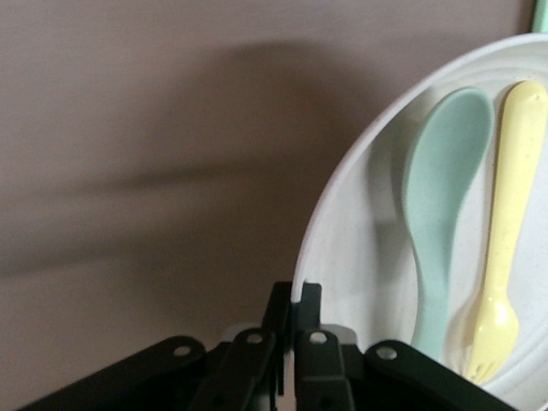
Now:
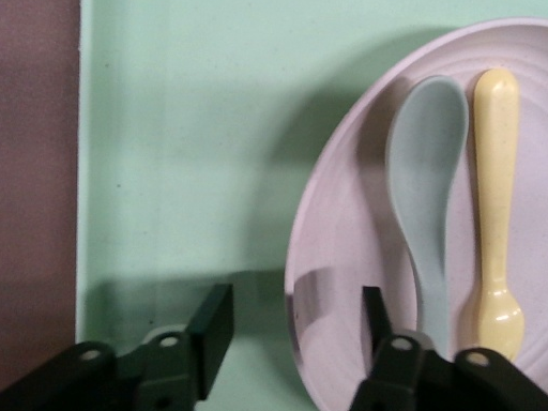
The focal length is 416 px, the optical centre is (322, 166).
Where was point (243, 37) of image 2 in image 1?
out of view
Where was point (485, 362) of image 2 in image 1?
on the gripper
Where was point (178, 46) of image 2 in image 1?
out of view
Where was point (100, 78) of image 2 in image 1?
[537, 17]
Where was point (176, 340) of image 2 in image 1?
on the gripper
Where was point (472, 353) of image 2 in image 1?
on the gripper
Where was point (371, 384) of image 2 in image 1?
on the gripper
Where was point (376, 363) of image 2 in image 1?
on the gripper
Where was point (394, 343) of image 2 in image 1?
on the gripper
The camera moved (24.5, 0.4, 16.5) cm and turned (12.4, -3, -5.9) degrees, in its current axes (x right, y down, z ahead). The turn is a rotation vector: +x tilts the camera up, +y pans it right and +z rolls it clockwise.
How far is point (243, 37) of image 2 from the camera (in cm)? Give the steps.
Same point in image 1: out of view, so can't triangulate
Depth by eye ~ 14.9 cm
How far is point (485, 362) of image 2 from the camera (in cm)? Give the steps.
Same point in image 1: it moves with the camera, so can't triangulate
Depth by eye ~ 10.5 cm
